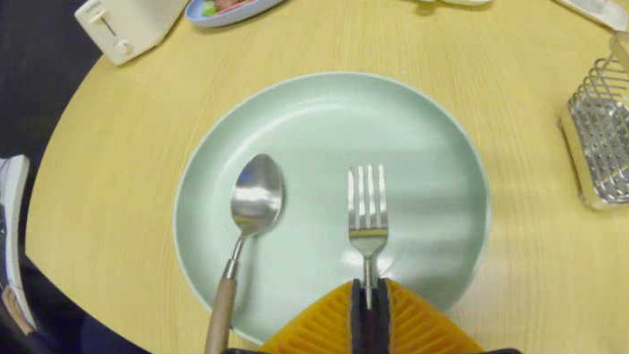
In this picture, how far from the camera is the spoon seen at (254, 202)? Answer: 7.8 inches.
is the camera less than 4 inches away from the metal fork seen at (367, 207)
Yes or no? Answer: No.
depth of the pale green plate seen at (419, 126) Answer: 7.4 inches.
Camera-wise, the spot at (188, 32) or the spot at (300, 256), which is closer? Answer: The spot at (300, 256).
